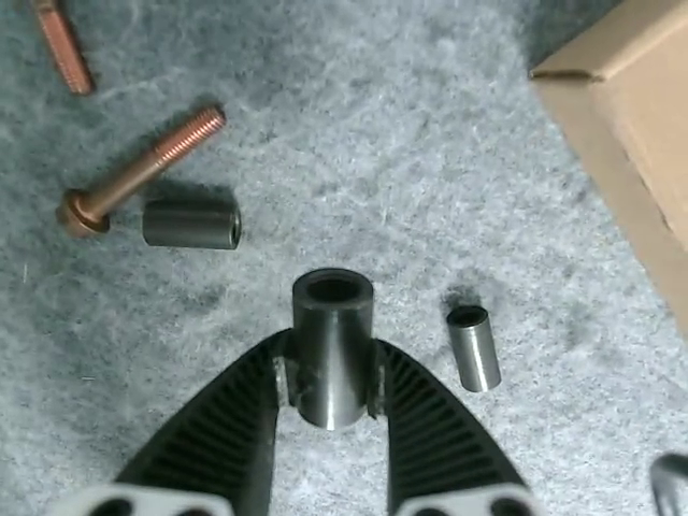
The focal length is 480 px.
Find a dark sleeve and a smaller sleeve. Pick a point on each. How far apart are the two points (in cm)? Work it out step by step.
Dark sleeve: at (331, 324), depth ≈ 10.7 cm
Smaller sleeve: at (473, 346), depth ≈ 20.1 cm
Difference across the image ≈ 5.8 cm
Depth difference = 20.1 - 10.7 = 9.4 cm
Distance = √(difference across the image² + depth difference²) = √(5.8² + 9.4²) = 11.0 cm
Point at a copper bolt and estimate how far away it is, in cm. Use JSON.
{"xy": [141, 173], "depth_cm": 18.4}
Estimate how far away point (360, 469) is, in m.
0.241
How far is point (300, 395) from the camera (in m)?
0.117
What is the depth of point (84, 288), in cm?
20.7
